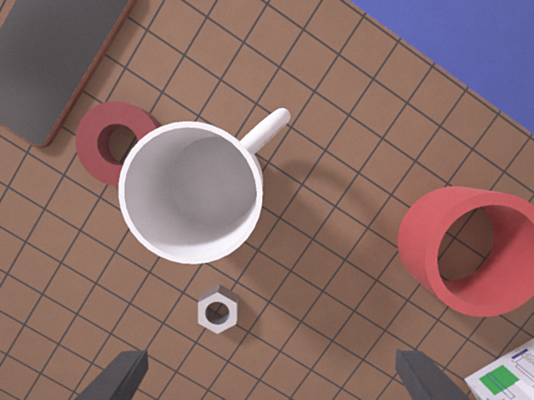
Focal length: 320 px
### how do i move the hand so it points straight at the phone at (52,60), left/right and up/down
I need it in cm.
You'd go 17.0 centimeters left and 13.6 centimeters up.

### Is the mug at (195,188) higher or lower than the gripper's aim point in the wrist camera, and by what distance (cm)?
It's 3.5 centimeters up.

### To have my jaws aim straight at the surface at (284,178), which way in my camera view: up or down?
Up, in the camera frame.

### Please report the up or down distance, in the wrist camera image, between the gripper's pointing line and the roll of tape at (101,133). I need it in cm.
Around 7.9 centimeters up, I think.

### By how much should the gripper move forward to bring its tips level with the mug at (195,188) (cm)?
I'd say 17.0 centimeters.

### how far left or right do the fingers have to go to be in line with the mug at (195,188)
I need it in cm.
From here, 6.3 centimeters left.

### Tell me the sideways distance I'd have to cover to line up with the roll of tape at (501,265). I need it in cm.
My estimate is 19.2 centimeters right.

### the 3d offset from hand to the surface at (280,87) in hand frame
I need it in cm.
You'd move 0.8 centimeters right, 11.7 centimeters up and 17.7 centimeters forward.

